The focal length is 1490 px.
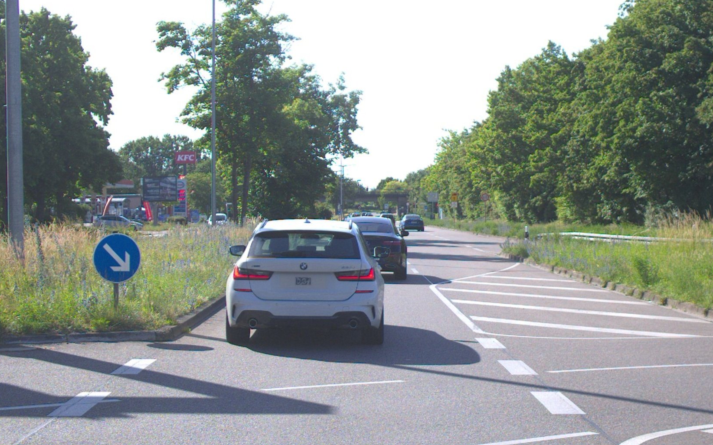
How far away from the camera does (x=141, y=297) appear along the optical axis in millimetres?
19547

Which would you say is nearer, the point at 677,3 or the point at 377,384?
the point at 377,384

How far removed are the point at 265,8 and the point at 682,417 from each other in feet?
170

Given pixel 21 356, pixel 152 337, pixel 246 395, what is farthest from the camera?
pixel 152 337

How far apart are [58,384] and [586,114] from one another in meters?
68.8

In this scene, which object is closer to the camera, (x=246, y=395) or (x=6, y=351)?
(x=246, y=395)

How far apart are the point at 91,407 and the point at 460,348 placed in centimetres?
622

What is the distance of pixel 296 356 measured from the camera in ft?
51.9

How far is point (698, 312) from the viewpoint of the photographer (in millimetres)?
23257

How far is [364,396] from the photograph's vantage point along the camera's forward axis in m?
12.4

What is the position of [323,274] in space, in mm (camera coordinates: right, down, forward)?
(-356, 554, 15892)

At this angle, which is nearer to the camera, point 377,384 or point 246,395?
point 246,395

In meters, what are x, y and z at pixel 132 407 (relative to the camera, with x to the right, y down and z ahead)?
(-1.72, 1.42, 11.43)

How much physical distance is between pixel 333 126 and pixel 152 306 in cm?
6120

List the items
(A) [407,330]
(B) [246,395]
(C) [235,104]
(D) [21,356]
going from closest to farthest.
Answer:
1. (B) [246,395]
2. (D) [21,356]
3. (A) [407,330]
4. (C) [235,104]

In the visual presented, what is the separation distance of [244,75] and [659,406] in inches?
2139

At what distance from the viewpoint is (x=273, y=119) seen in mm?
61453

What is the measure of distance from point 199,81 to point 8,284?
45.0 metres

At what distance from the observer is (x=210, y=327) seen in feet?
64.0

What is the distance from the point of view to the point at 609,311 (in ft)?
76.3

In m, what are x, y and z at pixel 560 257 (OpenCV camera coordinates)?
(5.80, 0.98, 42.23)

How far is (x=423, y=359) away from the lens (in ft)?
51.2

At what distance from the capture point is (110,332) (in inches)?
684
